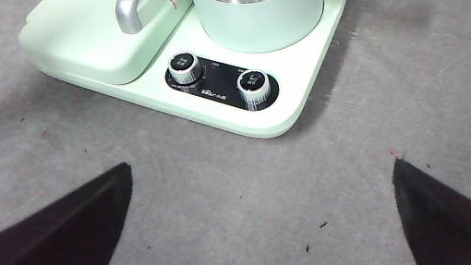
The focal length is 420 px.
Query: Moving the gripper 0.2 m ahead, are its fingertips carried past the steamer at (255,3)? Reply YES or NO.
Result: NO
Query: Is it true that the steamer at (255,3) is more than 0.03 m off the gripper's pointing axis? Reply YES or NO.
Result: NO
